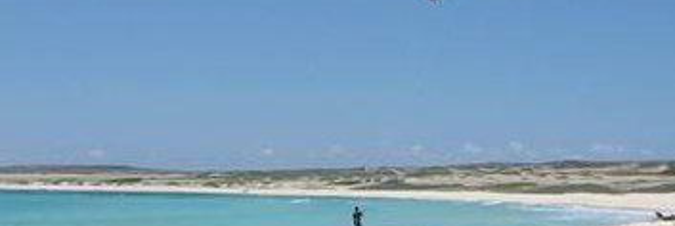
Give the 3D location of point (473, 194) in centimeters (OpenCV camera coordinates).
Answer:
(886, 531, 7177)

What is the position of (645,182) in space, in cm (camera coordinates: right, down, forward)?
(2042, 464, 7227)

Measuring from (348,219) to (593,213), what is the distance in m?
10.3

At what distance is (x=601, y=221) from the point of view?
38700 mm

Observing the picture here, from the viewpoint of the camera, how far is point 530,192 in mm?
68929

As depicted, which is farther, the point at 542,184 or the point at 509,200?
the point at 542,184

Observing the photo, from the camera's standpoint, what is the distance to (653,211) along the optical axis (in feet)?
146

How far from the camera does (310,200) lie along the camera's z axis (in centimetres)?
7547

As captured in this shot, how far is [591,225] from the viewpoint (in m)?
36.2

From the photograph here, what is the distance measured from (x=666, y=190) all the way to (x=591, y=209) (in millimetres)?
12410

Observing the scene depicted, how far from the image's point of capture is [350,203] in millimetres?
66284

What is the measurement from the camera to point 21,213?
60705mm

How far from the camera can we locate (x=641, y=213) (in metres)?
43.9

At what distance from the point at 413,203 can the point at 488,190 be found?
15.3m

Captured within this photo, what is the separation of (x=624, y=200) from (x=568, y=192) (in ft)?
41.2

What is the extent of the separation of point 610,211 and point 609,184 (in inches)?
1040

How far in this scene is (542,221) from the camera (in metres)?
39.9

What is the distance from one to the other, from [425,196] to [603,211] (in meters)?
26.0
